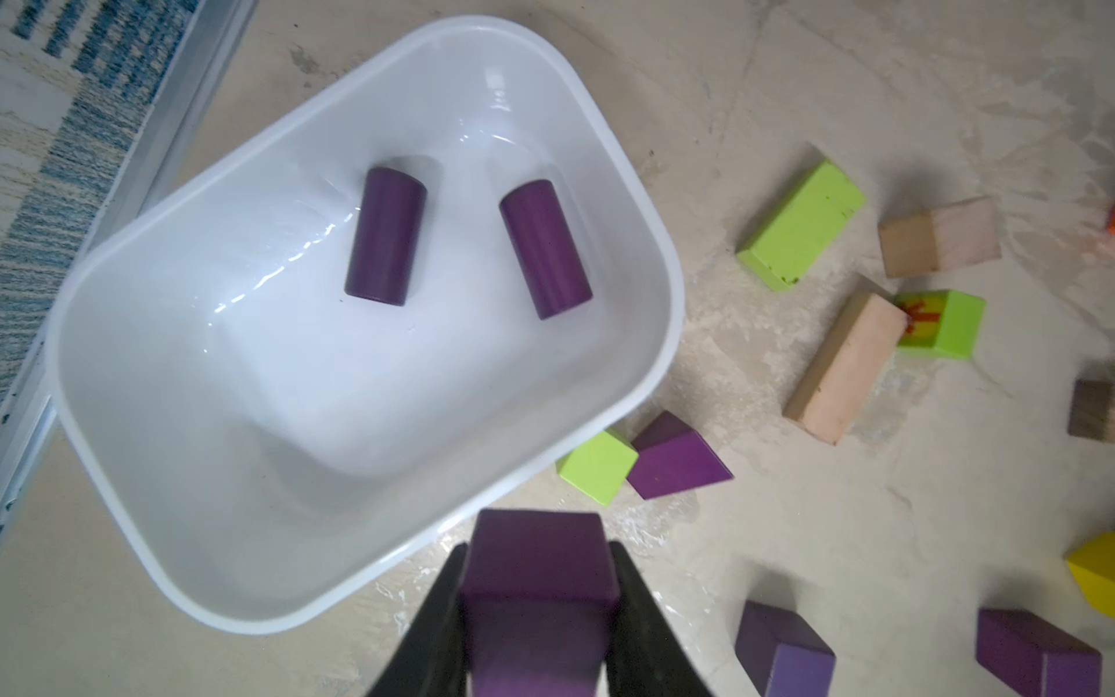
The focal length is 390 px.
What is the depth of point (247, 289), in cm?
21.3
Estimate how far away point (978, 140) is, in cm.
21.5
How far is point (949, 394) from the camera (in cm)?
21.8
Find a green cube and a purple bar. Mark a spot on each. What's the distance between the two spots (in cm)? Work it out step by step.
Green cube: pixel (826, 199), depth ≈ 20.0 cm
Purple bar: pixel (543, 245), depth ≈ 18.4 cm
Gap in the image plane ≈ 14.8 cm
Depth gap = 20.0 - 18.4 = 1.6 cm
Straight-line distance = √(gap in the image plane² + depth gap²) = √(14.8² + 1.6²) = 14.9 cm
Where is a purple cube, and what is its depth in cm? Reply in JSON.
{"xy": [787, 659], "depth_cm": 19.1}
